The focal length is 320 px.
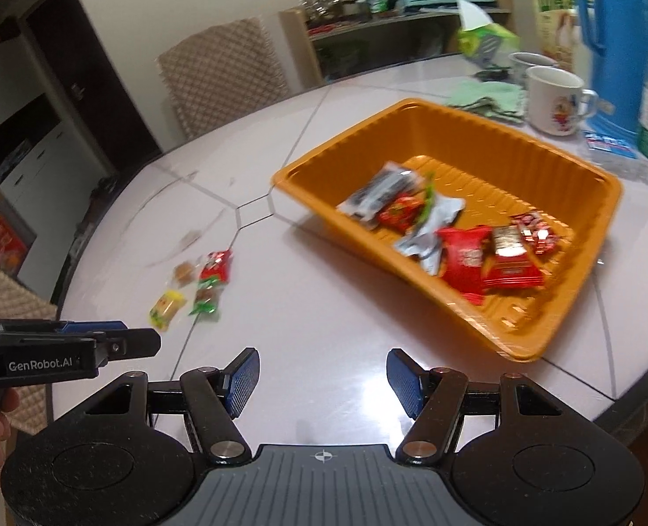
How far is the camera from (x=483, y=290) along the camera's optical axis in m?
0.242

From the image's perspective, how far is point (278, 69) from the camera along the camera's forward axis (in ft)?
3.541

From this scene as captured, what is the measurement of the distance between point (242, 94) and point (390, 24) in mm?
776

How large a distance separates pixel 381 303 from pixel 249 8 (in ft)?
4.594

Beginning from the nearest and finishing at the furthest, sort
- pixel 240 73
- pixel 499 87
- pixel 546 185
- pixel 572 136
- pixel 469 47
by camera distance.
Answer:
pixel 546 185 → pixel 572 136 → pixel 499 87 → pixel 469 47 → pixel 240 73

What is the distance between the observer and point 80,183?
227.1 centimetres

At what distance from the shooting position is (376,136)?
0.351 m

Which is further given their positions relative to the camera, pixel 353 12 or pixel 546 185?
pixel 353 12

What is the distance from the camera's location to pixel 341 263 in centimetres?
31.2

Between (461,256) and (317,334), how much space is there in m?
0.133

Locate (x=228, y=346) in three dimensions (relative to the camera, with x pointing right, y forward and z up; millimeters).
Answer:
(-87, 283, -75)

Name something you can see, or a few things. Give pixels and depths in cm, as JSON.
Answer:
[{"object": "green cloth", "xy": [486, 98], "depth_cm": 39.8}, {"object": "green-edged packet", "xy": [205, 300], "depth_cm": 30.3}, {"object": "orange tray", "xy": [539, 346], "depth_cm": 14.6}, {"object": "dark packet", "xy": [379, 193], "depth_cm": 32.1}, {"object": "red packet", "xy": [216, 265], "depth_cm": 33.1}, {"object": "chair", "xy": [223, 74], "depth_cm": 105.1}]

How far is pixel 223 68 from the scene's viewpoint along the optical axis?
103.4cm

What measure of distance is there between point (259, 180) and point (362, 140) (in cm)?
17.2

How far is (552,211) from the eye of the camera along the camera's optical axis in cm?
27.0

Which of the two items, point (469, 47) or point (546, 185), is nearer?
point (546, 185)

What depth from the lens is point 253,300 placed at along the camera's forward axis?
31.0cm

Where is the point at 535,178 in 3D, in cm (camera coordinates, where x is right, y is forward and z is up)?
(21.1, 27.1, 8.6)
